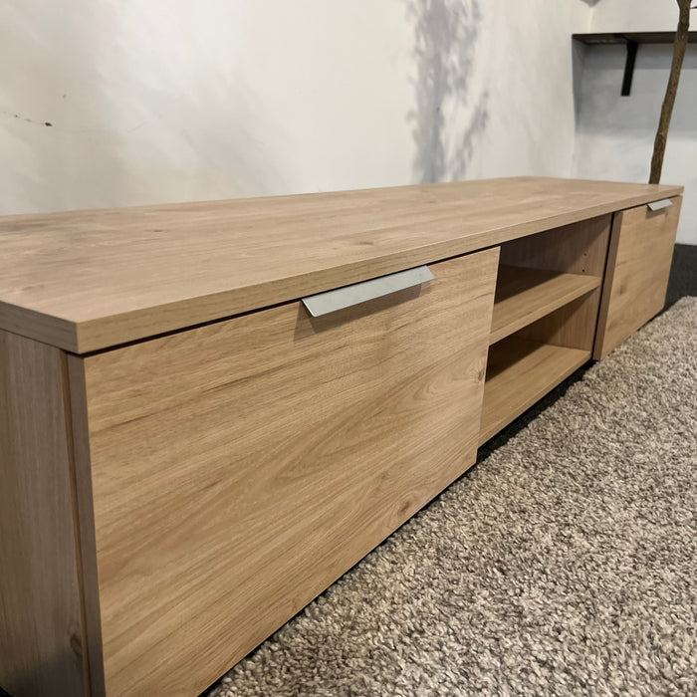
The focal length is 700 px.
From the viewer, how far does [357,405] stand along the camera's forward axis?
33.9 inches

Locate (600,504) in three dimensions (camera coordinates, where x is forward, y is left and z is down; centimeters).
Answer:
(117, -42, 26)

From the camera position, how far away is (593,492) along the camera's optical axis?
3.94 ft

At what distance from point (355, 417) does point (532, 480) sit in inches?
20.2

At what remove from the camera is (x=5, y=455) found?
2.08 feet

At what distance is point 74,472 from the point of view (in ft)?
1.88

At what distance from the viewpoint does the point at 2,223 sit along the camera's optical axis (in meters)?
1.01

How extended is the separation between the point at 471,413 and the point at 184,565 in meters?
0.63

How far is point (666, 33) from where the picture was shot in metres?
3.30

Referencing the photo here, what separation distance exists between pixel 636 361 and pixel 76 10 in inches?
60.2

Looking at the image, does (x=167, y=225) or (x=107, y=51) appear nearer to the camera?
(x=167, y=225)

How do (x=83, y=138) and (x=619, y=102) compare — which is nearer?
(x=83, y=138)

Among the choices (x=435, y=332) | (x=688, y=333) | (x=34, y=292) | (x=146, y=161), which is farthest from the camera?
(x=688, y=333)

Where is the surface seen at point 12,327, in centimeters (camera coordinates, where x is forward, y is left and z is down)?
(57, 27, -2)

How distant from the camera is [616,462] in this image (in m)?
1.31

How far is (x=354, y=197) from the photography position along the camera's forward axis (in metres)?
1.52

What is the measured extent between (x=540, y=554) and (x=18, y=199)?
40.9 inches

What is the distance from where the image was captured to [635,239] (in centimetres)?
184

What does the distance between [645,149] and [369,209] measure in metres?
3.00

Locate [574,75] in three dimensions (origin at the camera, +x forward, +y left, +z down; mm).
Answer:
(3641, -1167, -1414)

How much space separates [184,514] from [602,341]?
4.60 ft

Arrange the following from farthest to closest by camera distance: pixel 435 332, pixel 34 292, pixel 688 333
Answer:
1. pixel 688 333
2. pixel 435 332
3. pixel 34 292

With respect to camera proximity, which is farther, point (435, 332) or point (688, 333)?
point (688, 333)
